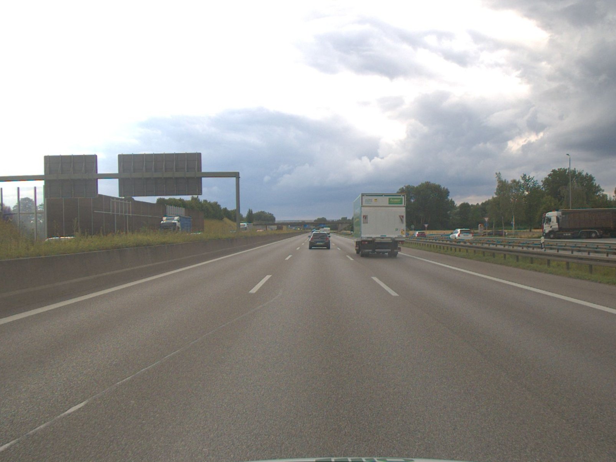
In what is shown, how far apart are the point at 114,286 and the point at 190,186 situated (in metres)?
50.6

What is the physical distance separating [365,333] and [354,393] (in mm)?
3348

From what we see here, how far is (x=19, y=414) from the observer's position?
5217 mm

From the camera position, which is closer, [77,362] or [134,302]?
[77,362]

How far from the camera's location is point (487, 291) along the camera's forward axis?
606 inches

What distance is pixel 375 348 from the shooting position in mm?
8041

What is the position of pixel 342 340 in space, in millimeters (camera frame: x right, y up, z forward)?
(487, -1450, 8641)

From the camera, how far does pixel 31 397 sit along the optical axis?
5.80m

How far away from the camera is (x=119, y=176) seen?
65693 millimetres

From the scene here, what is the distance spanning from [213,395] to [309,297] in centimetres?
832

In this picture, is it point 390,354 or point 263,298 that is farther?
point 263,298

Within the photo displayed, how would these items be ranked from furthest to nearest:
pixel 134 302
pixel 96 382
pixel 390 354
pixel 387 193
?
pixel 387 193, pixel 134 302, pixel 390 354, pixel 96 382

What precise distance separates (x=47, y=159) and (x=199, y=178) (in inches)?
633

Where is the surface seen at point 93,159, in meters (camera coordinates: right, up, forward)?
(-22.71, 7.22, 66.71)

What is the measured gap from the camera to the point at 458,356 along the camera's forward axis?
7530mm

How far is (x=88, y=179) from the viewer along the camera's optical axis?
2586 inches

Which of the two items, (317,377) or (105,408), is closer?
(105,408)

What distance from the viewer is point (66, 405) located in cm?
544

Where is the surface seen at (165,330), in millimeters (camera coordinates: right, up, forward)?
(-2188, -1469, 9683)

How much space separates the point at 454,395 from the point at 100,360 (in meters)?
4.17

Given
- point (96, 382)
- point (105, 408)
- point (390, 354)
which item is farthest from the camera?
point (390, 354)

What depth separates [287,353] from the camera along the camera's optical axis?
778 centimetres

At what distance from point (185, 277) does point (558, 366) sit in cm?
1494
